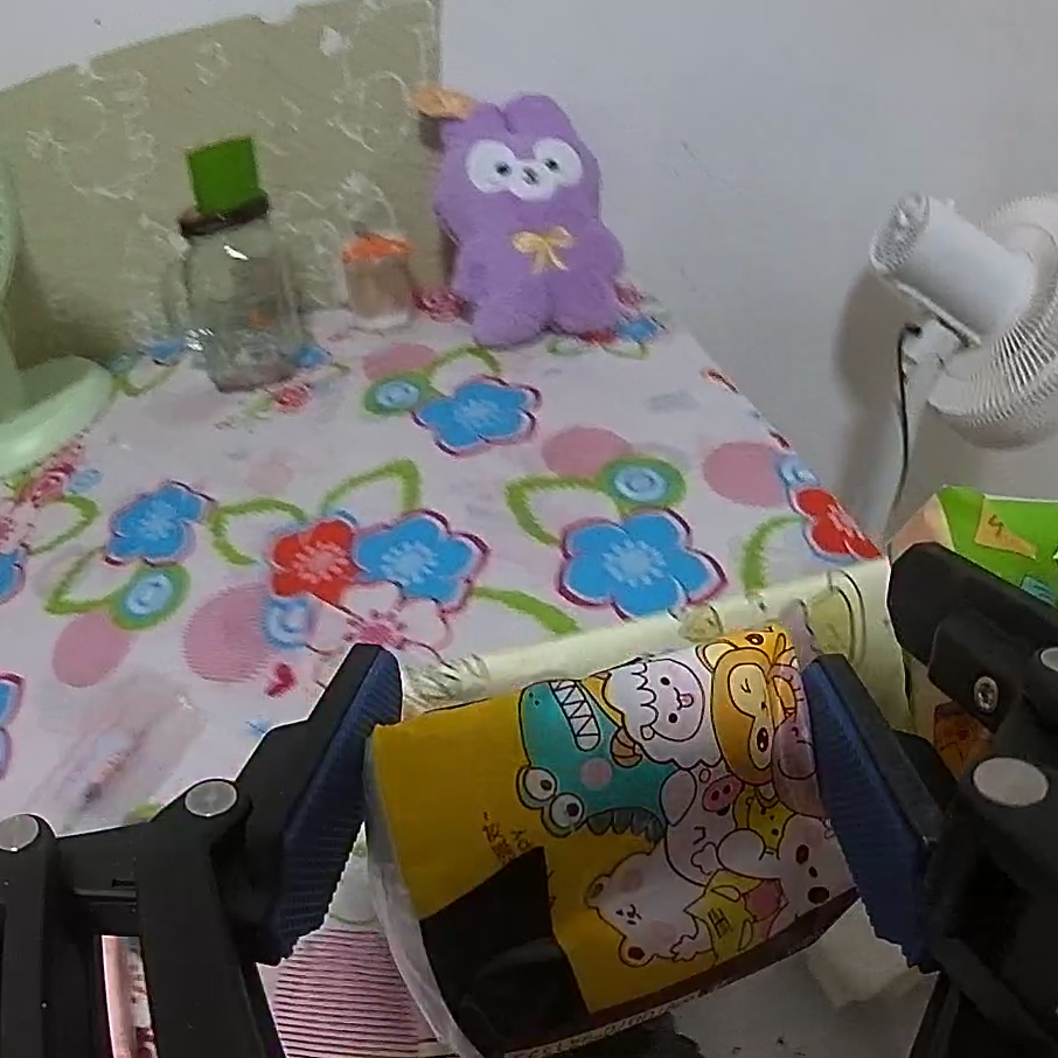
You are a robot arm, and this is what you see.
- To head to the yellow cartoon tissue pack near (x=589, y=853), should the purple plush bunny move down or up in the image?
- Down
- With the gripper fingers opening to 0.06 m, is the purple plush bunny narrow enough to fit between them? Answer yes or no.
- No
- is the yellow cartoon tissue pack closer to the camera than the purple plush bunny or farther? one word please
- Closer
